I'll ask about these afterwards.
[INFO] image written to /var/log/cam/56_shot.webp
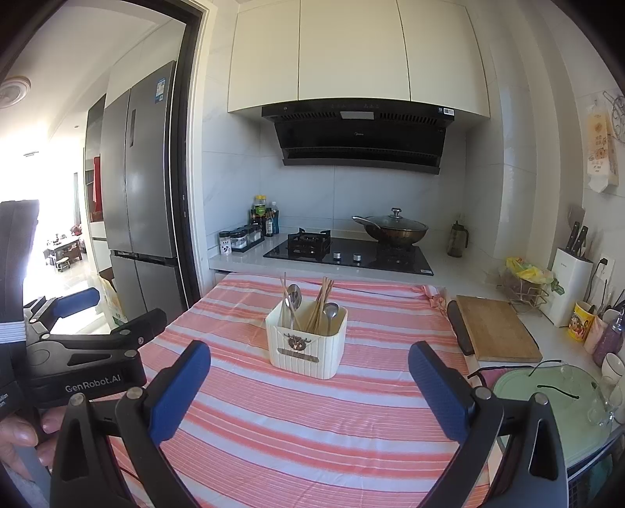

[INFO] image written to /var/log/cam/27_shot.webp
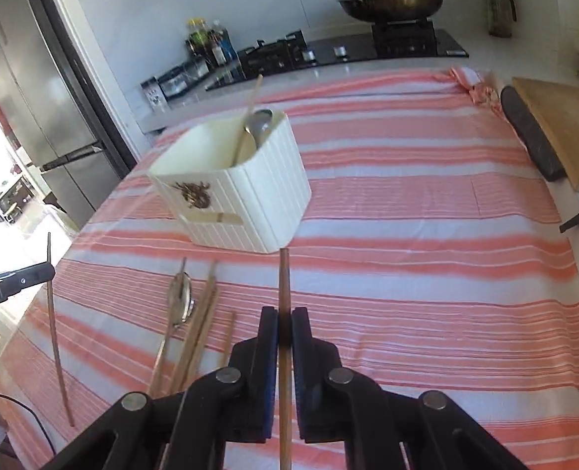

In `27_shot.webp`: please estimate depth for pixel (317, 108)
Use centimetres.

Roughly 60.7 cm from the viewpoint.

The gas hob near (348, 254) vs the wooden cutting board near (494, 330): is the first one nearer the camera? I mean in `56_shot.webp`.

nope

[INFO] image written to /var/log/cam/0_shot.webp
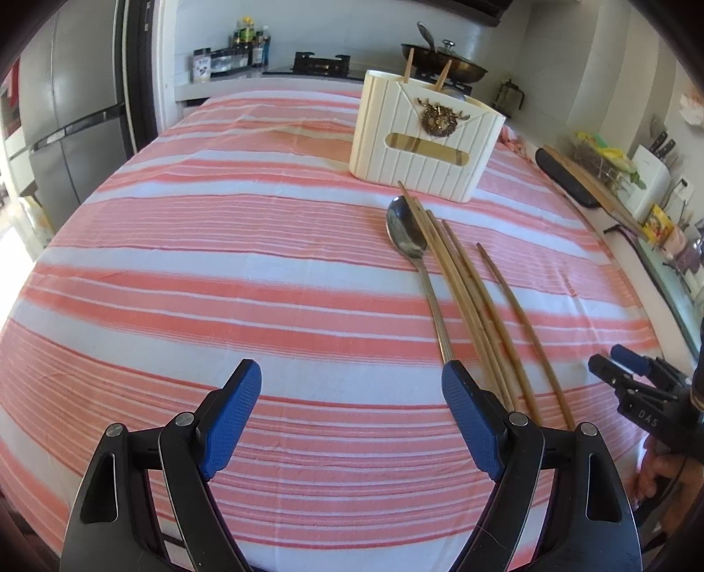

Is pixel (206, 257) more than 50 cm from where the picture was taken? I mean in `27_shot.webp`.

nope

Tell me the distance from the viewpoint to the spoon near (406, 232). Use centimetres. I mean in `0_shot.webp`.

The camera is 22.1 cm from the spoon near (406, 232).

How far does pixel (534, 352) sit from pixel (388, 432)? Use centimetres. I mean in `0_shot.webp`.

About 13.7 cm apart.

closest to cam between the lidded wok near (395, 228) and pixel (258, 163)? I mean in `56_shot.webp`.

The lidded wok near (395, 228), by the look of it.

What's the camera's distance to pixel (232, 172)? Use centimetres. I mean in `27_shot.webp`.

Roughly 28.0 cm from the viewpoint.

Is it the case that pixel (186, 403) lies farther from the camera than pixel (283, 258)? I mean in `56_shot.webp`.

nope

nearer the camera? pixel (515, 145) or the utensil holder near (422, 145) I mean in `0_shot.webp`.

The utensil holder near (422, 145) is closer to the camera.

